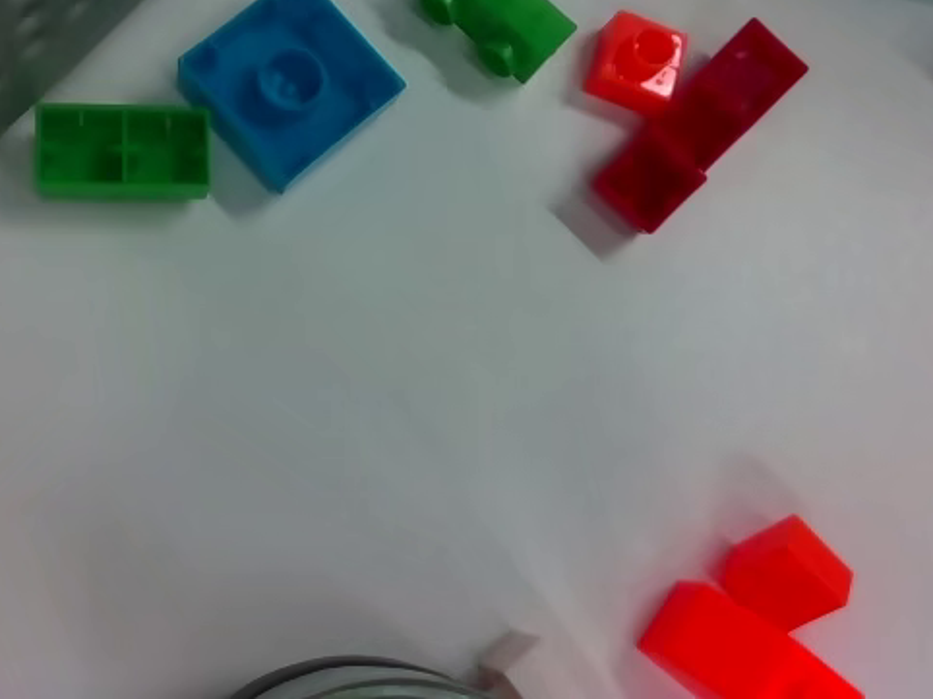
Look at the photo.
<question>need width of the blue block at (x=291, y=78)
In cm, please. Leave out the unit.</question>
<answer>3.4</answer>
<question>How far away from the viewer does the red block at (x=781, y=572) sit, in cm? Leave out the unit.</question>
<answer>21.6</answer>
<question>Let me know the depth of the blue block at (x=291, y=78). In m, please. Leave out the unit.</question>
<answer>0.230</answer>
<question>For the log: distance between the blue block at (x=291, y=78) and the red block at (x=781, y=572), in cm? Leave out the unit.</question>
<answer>12.9</answer>
